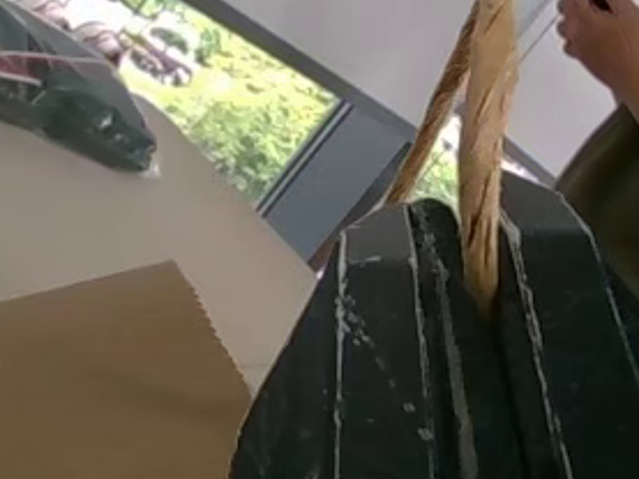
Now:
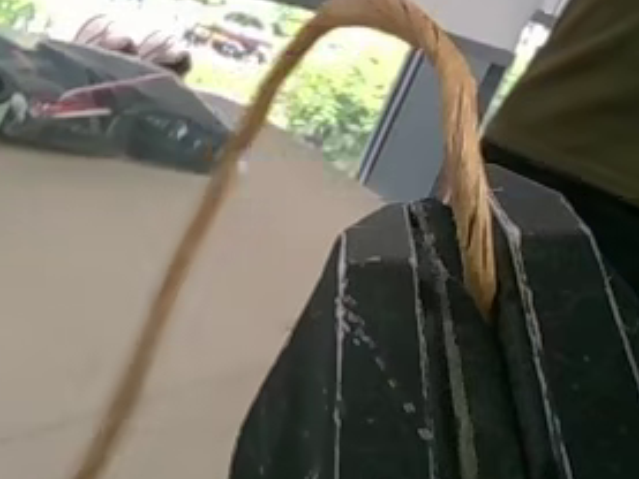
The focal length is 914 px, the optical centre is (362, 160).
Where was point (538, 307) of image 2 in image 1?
on the gripper
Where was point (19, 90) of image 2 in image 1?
out of view
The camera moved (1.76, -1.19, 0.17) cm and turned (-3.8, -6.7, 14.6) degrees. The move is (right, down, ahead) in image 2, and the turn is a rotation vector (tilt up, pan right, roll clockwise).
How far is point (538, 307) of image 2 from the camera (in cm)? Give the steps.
In image 1: it moves with the camera, so can't triangulate
Depth ≈ 6.8 cm
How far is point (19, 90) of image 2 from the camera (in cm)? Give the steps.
In image 1: out of view, so can't triangulate
Depth ≈ 59.2 cm
